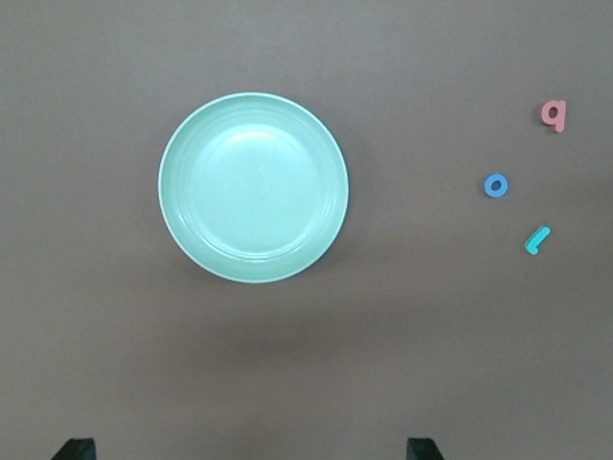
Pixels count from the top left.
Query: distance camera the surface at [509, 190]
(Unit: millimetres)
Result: 580
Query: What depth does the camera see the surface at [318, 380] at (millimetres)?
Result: 612
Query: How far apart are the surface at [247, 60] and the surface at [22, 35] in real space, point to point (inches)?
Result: 9.2
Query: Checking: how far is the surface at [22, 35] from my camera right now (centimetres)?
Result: 53.4
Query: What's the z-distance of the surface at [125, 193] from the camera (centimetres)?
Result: 56.6
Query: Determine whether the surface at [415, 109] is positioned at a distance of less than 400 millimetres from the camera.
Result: No
